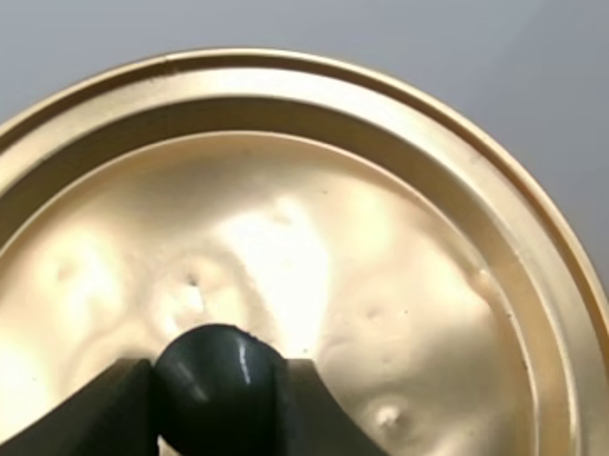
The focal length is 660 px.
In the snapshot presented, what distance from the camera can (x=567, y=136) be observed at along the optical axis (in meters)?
0.553

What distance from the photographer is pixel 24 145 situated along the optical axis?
15.6 centimetres

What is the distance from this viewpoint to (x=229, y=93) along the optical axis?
162 millimetres

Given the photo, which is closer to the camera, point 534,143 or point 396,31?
point 396,31

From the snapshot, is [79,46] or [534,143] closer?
[79,46]

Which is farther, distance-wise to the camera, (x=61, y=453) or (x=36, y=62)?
(x=36, y=62)

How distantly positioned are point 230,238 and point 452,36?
37.1 centimetres

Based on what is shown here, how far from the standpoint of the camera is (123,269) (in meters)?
0.155

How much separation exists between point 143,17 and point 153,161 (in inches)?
10.28

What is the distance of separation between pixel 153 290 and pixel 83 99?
2.02 inches

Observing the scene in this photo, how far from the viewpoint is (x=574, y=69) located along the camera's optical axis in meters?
0.528

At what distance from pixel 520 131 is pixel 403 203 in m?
0.410

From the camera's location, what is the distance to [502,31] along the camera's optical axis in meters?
0.491

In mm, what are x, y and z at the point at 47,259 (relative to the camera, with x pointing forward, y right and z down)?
(156, -62, 8)

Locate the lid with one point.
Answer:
(426, 307)

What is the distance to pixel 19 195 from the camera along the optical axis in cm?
15.5

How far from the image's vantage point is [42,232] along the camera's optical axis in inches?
6.23

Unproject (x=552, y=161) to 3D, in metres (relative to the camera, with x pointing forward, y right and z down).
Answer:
(0.556, 0.210, -0.056)
